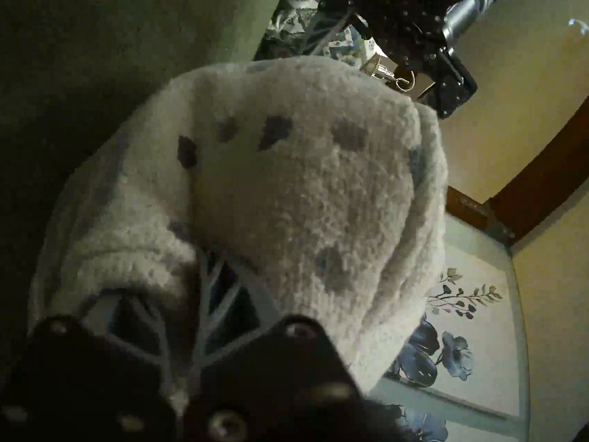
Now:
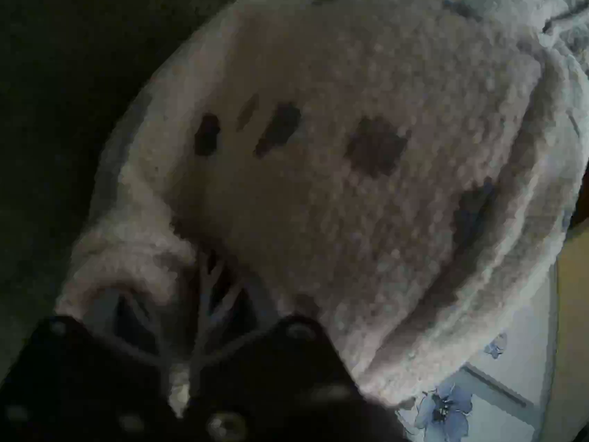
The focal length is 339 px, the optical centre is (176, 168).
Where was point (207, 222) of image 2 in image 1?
moved
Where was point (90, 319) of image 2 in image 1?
on the gripper
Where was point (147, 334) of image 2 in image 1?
on the gripper
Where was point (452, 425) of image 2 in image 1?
out of view
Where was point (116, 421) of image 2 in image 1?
on the gripper
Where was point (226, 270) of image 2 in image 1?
on the gripper
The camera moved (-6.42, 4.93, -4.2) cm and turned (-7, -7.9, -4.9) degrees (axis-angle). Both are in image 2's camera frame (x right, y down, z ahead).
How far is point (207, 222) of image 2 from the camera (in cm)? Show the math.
Same point in image 1: it moved, so can't triangulate
Depth ≈ 10.7 cm
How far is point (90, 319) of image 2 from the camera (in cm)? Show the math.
Same point in image 1: it moves with the camera, so can't triangulate
Depth ≈ 7.9 cm
